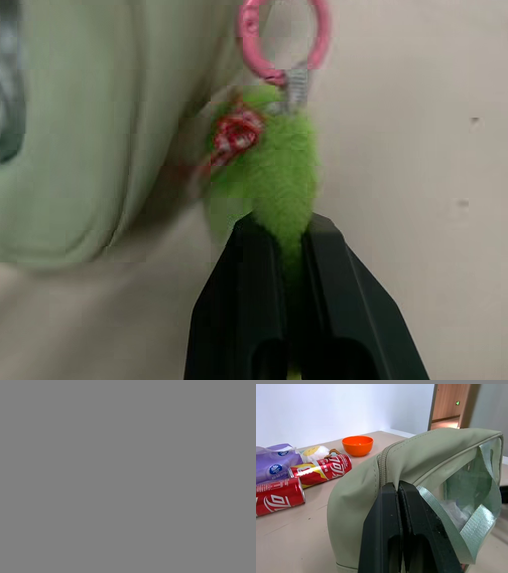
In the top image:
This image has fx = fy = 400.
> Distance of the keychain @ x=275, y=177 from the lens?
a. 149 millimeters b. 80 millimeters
b
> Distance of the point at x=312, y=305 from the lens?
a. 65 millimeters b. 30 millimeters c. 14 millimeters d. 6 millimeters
a
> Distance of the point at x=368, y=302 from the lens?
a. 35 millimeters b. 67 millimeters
b
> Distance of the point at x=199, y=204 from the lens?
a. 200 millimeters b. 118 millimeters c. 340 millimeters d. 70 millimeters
b
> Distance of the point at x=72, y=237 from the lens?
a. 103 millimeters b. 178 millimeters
a
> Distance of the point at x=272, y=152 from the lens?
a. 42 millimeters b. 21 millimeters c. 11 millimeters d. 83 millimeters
d
